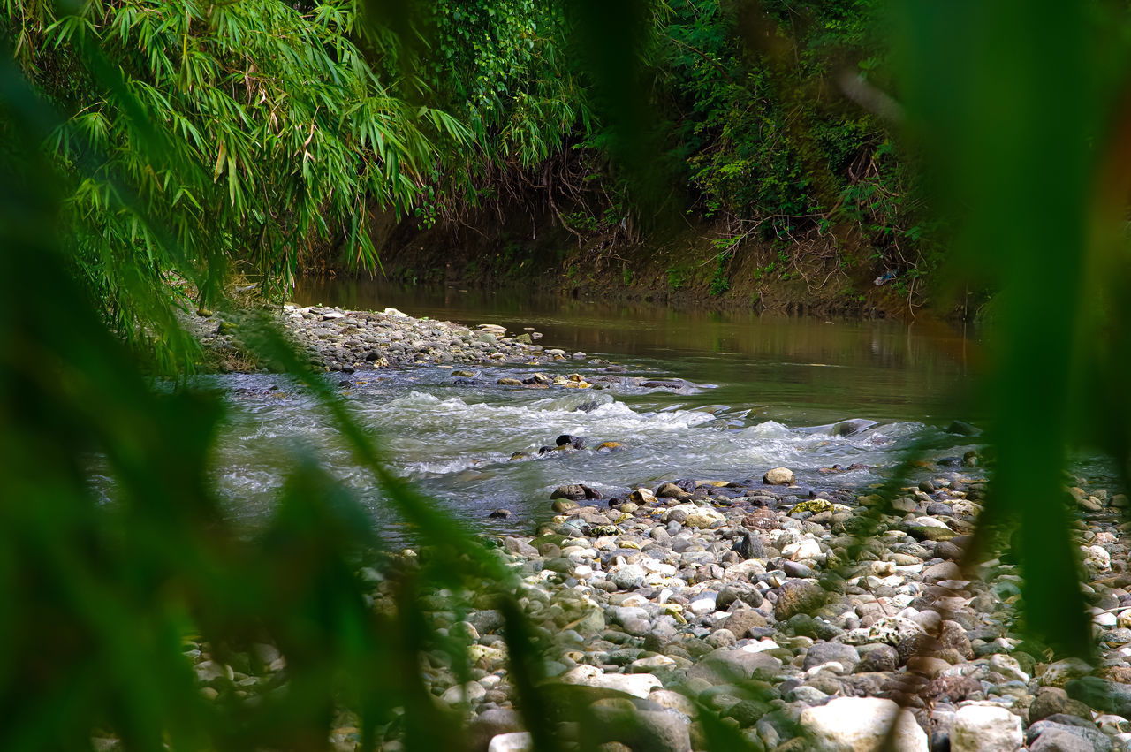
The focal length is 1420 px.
Q: Whats the length of the river stone @ [862, 725]
I need it in centimetres. No need to be exact. Just the number.
A: 38
